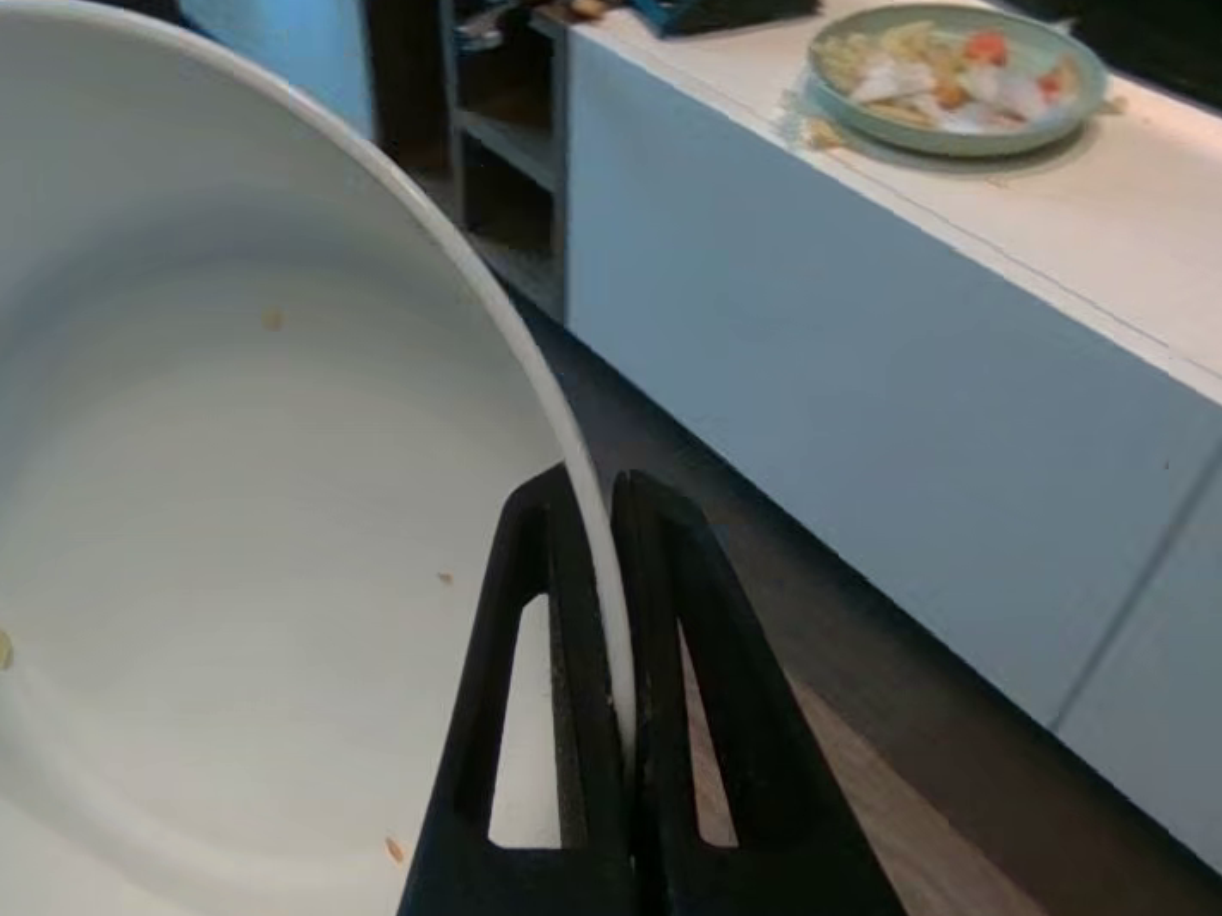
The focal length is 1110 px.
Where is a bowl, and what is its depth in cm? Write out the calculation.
Pixel: (1038, 45)
Opposite edges: (809, 72), (1108, 90)
Span in pixels = sqrt((1108 - 809)^2 + (90 - 72)^2) = 300 px
Physical span: about 19.3 cm
Distance = focal length * physical span / span in pixels = 1110 * 19.3 / 300 = 71.4 cm
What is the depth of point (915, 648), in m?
0.951
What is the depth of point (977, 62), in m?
0.782
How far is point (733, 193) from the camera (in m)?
0.798
